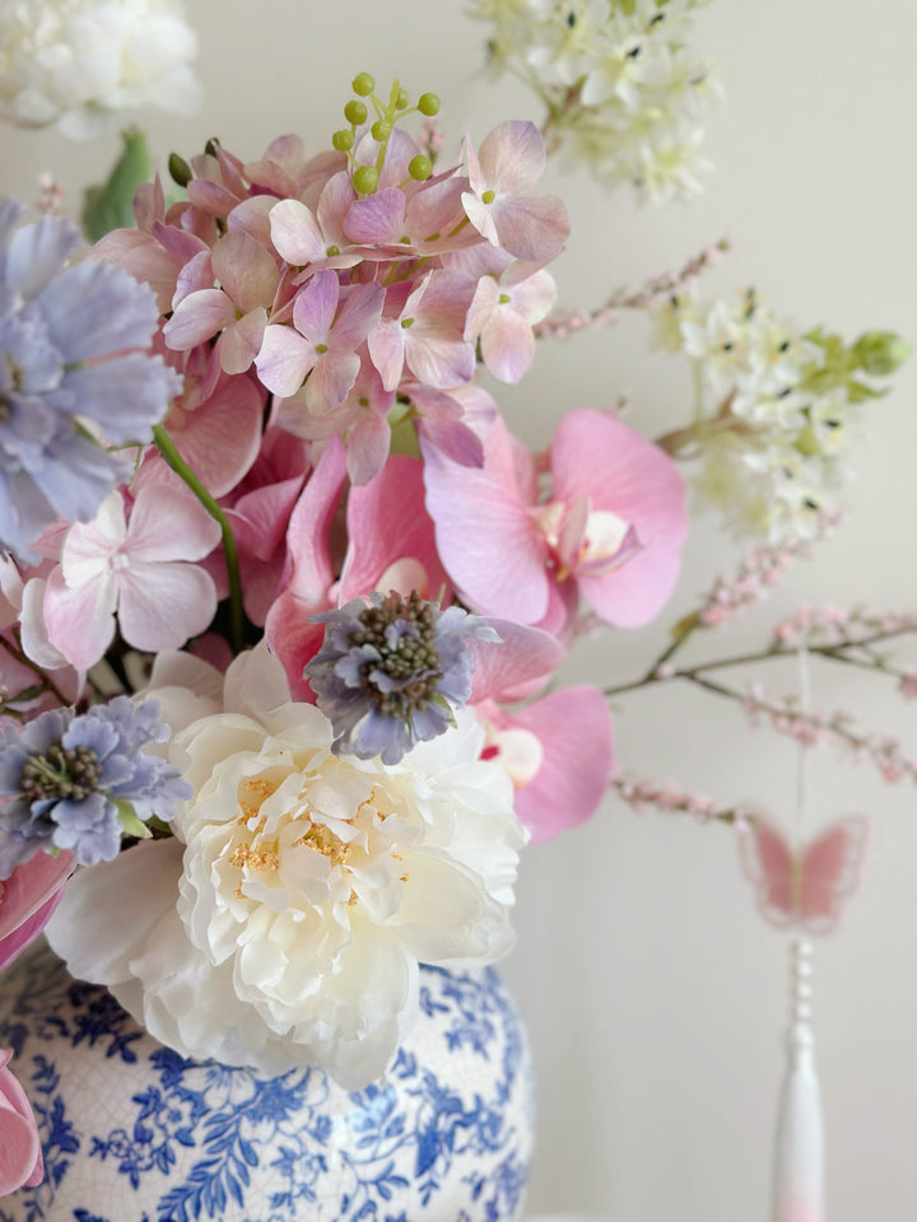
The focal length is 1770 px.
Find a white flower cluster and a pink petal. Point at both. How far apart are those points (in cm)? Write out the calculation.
White flower cluster: pixel (771, 410), depth ≈ 64.0 cm
Pink petal: pixel (629, 498), depth ≈ 61.8 cm
Difference across the image ≈ 6.3 cm
Depth difference = 64.0 - 61.8 = 2.2 cm
Total distance = sqrt(difference across the image^2 + depth difference^2) = sqrt(6.3^2 + 2.2^2) = 6.7 cm
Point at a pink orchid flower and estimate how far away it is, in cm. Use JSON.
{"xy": [562, 531], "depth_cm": 58.8}
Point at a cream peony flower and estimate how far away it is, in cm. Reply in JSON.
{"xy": [298, 887], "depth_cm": 51.1}
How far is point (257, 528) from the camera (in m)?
0.556
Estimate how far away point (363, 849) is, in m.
0.515
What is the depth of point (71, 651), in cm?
52.2
